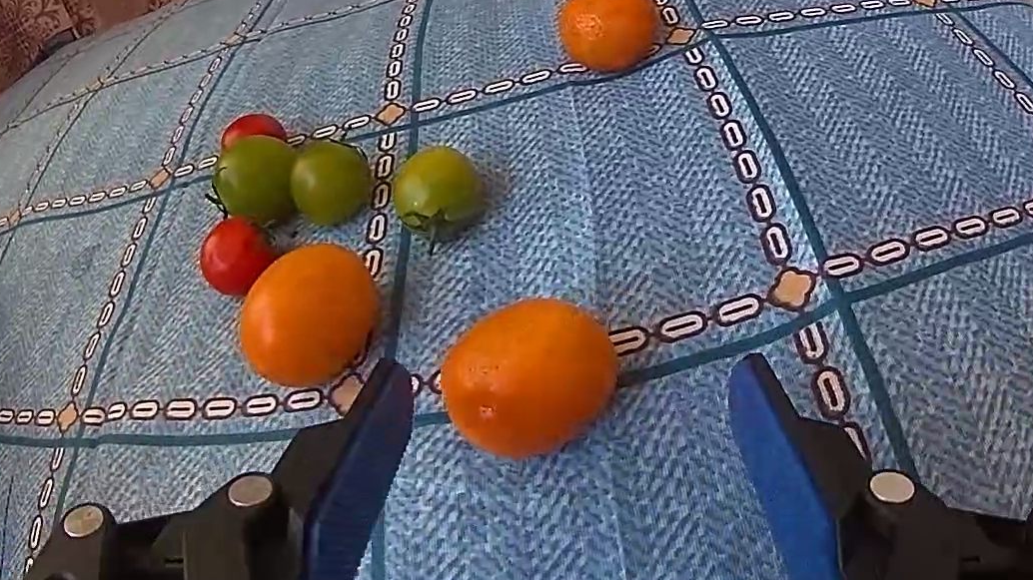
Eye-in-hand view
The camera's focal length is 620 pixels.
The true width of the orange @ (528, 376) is 40 millimetres.
